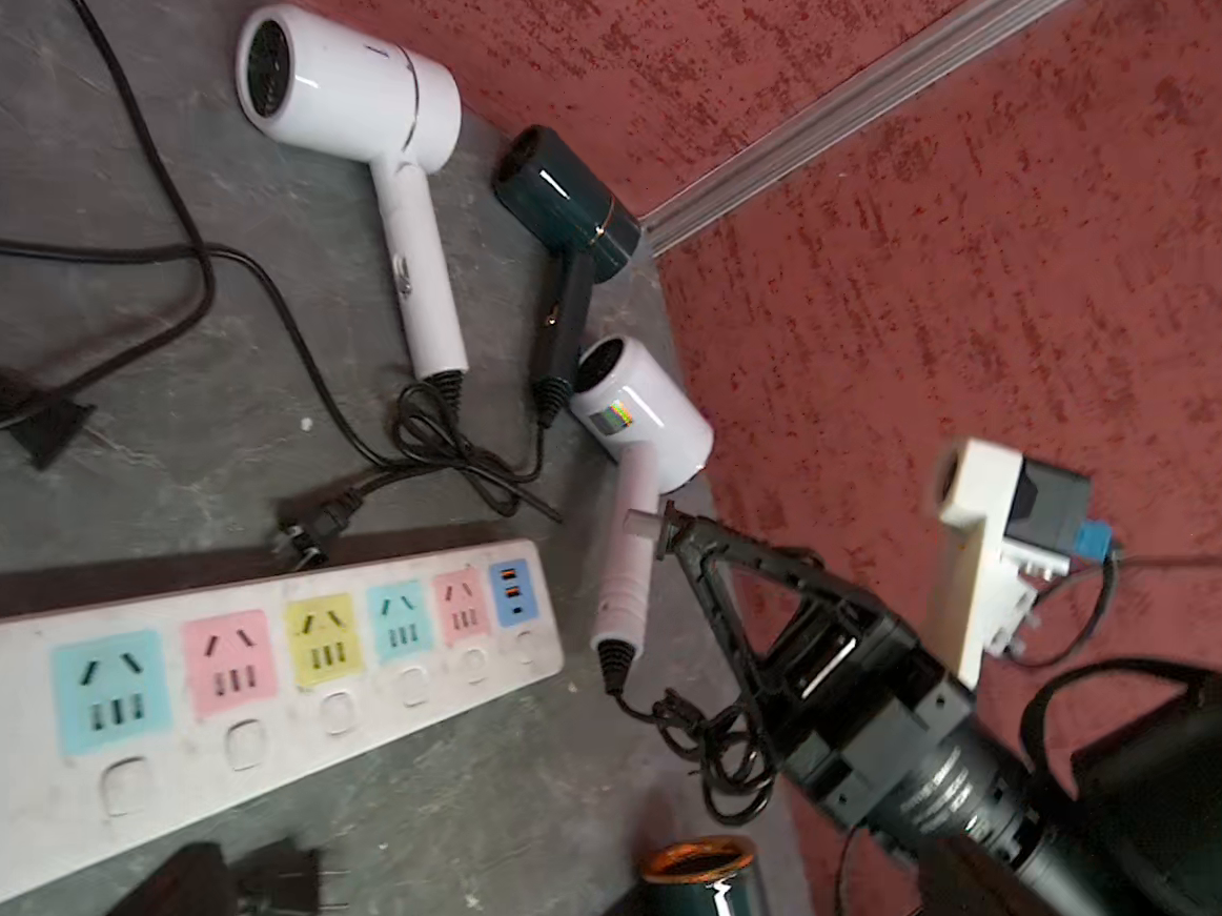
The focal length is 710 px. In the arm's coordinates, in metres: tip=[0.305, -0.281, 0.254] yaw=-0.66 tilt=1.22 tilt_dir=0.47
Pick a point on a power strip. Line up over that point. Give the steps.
Power strip: at (59, 735)
Spot straight below the gripper: (4, 904)
Gap right in the picture ≈ -0.009 m (measured in the arm's xy plane; from this camera angle, the point appears right of the landing spot)
Gap up in the picture ≈ 0.044 m
Picture right, in the arm's axes = (cos(yaw), sin(yaw)) = (cos(-0.66), sin(-0.66)) = (0.790, -0.613)
Picture up, in the arm's axes = (-sin(yaw), cos(yaw)) = (0.613, 0.790)
Move = gap right × picture right + gap up × picture up = -0.009 × (0.790, -0.613) + 0.044 × (0.613, 0.790) = (0.020, 0.040) m
New position = tip + move = (0.305, -0.281) + (0.020, 0.040) = (0.325, -0.241) m
Length of the move = √(0.020² + 0.040²) = 0.045 m
Already lined up (within 0.02 m)? 0.045 ≥ 0.02, so no
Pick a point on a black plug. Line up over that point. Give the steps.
Black plug: at (277, 880)
Spot straight below the gripper: (4, 904)
Gap right in the picture ≈ 0.085 m
Gap up in the picture ≈ 0.009 m
Picture right, in the arm's axes = (cos(yaw), sin(yaw)) = (cos(-0.66), sin(-0.66)) = (0.790, -0.613)
Picture up, in the arm's axes = (-sin(yaw), cos(yaw)) = (0.613, 0.790)
Move = gap right × picture right + gap up × picture up = 0.085 × (0.790, -0.613) + 0.009 × (0.613, 0.790) = (0.073, -0.045) m
New position = tip + move = (0.305, -0.281) + (0.073, -0.045) = (0.378, -0.326) m
Length of the move = √(0.073² + (-0.045)²) = 0.086 m
Already lined up (within 0.02 m)? 0.086 ≥ 0.02, so no
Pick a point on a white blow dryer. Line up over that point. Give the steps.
White blow dryer: at (340, 92)
Spot straight below the gripper: (4, 904)
Gap right in the picture ≈ 0.012 m
Gap up in the picture ≈ 0.363 m
Picture right, in the arm's axes = (cos(yaw), sin(yaw)) = (cos(-0.66), sin(-0.66)) = (0.790, -0.613)
Picture up, in the arm's axes = (-sin(yaw), cos(yaw)) = (0.613, 0.790)
Move = gap right × picture right + gap up × picture up = 0.012 × (0.790, -0.613) + 0.363 × (0.613, 0.790) = (0.232, 0.279) m
New position = tip + move = (0.305, -0.281) + (0.232, 0.279) = (0.537, -0.002) m
Length of the move = √(0.232² + 0.279²) = 0.363 m
Already lined up (within 0.02 m)? 0.363 ≥ 0.02, so no
